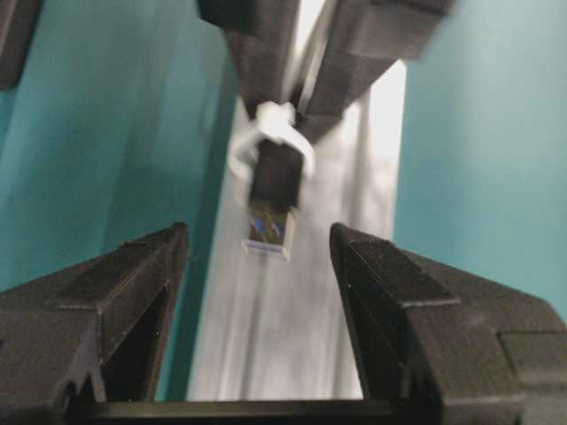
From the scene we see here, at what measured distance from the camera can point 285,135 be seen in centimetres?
15.0

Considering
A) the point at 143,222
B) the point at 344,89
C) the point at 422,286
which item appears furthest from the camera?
the point at 143,222

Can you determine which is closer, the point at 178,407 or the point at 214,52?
the point at 178,407

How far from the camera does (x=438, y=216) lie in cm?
22.2

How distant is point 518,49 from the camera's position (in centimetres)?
24.5

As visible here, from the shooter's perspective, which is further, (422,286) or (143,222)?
(143,222)

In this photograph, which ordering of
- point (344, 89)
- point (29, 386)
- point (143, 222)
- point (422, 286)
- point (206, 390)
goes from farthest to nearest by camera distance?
point (143, 222) → point (206, 390) → point (344, 89) → point (422, 286) → point (29, 386)

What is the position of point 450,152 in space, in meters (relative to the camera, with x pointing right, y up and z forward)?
(0.072, 0.023, 0.230)

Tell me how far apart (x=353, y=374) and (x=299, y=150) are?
0.269 feet

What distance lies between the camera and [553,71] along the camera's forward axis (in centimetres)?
24.3

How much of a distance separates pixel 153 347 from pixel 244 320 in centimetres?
6.1

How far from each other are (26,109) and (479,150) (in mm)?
183

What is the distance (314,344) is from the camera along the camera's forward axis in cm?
19.0

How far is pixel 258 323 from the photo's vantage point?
19.1 centimetres

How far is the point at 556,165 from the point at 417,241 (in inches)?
2.72

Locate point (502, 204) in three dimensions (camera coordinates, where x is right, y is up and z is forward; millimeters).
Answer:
(92, 2, 225)

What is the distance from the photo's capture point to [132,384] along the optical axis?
4.94 inches

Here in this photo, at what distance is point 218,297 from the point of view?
19.1 centimetres

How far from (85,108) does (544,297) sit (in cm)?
19.3

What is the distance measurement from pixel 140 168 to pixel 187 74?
1.75 inches

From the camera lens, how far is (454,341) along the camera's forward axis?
0.079m

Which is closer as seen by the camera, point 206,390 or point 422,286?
point 422,286

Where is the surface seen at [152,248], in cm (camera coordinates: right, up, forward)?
(-2.7, -0.9, 12.7)
